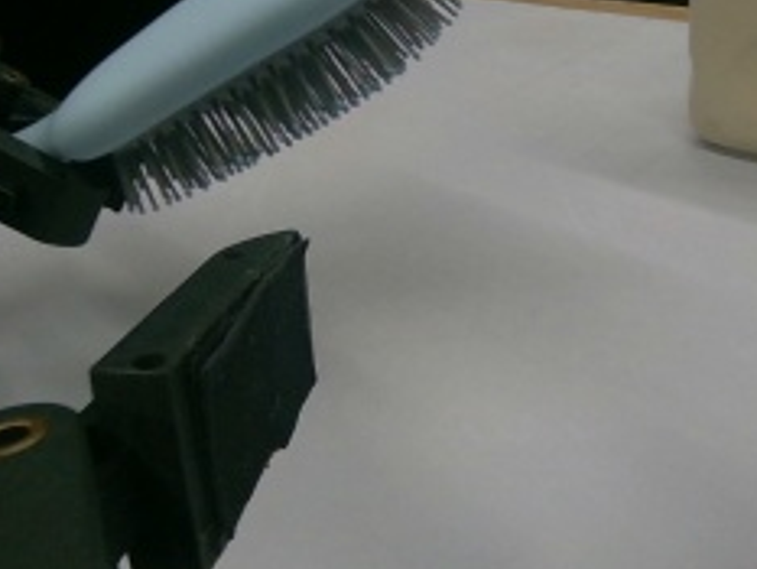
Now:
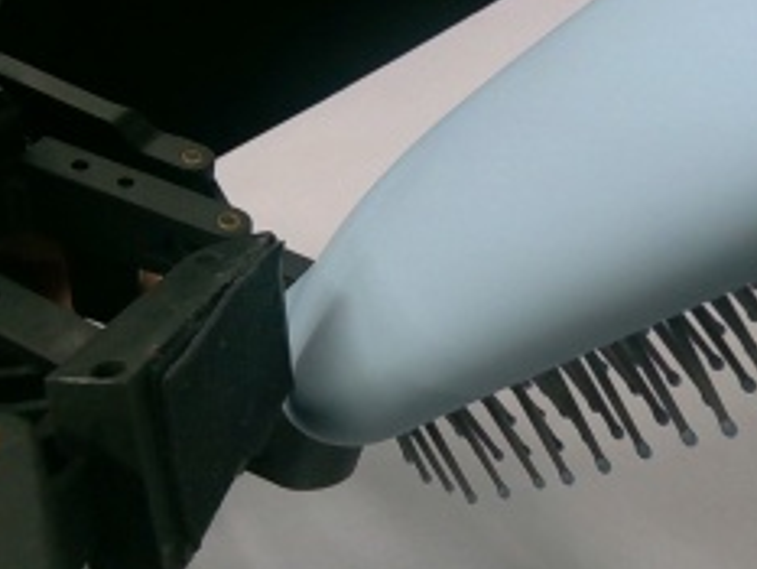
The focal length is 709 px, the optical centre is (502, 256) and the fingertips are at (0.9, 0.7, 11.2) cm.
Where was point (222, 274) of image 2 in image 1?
[16, 115]
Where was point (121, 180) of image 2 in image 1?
out of view
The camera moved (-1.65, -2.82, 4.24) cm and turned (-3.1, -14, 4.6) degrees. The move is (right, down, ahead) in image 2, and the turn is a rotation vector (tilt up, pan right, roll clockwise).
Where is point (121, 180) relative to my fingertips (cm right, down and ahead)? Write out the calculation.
In image 1: out of view, so can't triangulate
Estimated depth ≈ 15.1 cm
Right of the camera = (x - centre x) × depth / focal length = (121 - 502) × 15.1 / 709 = -8.1 cm
Down from the camera = (y - centre y) × depth / focal length = (180 - 256) × 15.1 / 709 = -1.6 cm
From the fingertips = (right, down, depth) - fingertips = (-8.1, -1.6, 15.1) - (0.9, 0.7, 11.2) = (-9.0, -2.3, 3.9) cm
Is that point where the fingertips would close? no
